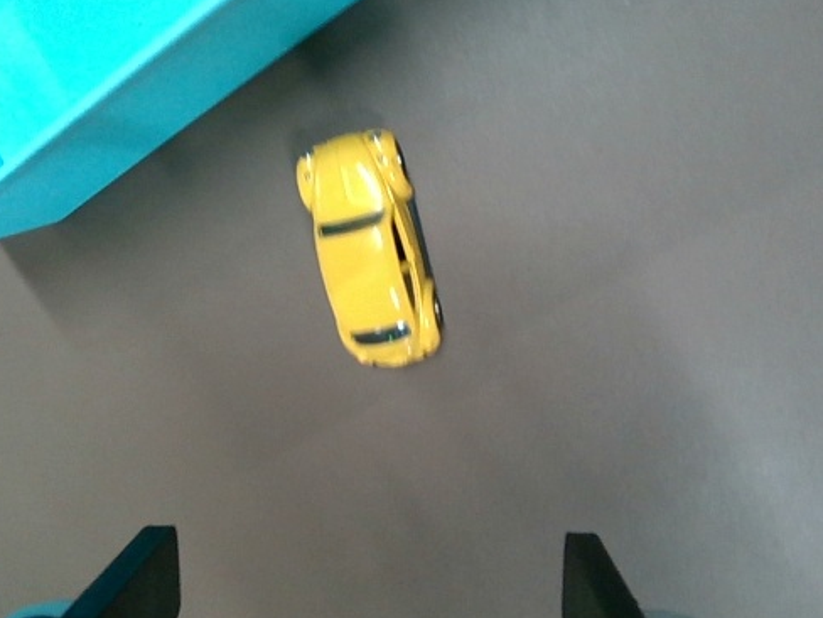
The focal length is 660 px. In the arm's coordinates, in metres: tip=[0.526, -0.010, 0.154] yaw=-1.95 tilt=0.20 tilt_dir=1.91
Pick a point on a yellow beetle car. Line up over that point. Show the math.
Yellow beetle car: at (358, 191)
Going straight down, the gripper lands at: (443, 376)
Offset right in the picture ~ -0.031 m
Offset up in the picture ~ 0.090 m
Picture right, in the arm's axes = (cos(yaw), sin(yaw)) = (cos(-1.95), sin(-1.95)) = (-0.370, -0.929)
Picture up, in the arm's axes = (-sin(yaw), cos(yaw)) = (0.929, -0.370)
Move = offset right * picture right + offset up * picture up = -0.031 * (-0.370, -0.929) + 0.090 * (0.929, -0.370) = (0.095, -0.005) m
Target = tip + move = (0.526, -0.010) + (0.095, -0.005) = (0.621, -0.015) m
Length of the move = sqrt(0.095**2 + (-0.005)**2) = 0.095 m
Lined up already (within 0.02 m)? 0.095 >= 0.02, so no
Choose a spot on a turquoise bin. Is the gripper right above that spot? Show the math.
Turquoise bin: at (46, 44)
Going straight down, the gripper lands at: (443, 376)
Offset right in the picture ~ -0.188 m
Offset up in the picture ~ 0.162 m
Picture right, in the arm's axes = (cos(yaw), sin(yaw)) = (cos(-1.95), sin(-1.95)) = (-0.370, -0.929)
Picture up, in the arm's axes = (-sin(yaw), cos(yaw)) = (0.929, -0.370)
Move = offset right * picture right + offset up * picture up = -0.188 * (-0.370, -0.929) + 0.162 * (0.929, -0.370) = (0.220, 0.115) m
Target = tip + move = (0.526, -0.010) + (0.220, 0.115) = (0.746, 0.105) m
Length of the move = sqrt(0.220**2 + 0.115**2) = 0.248 m
Lined up (within 0.02 m)? 0.248 >= 0.02, so no
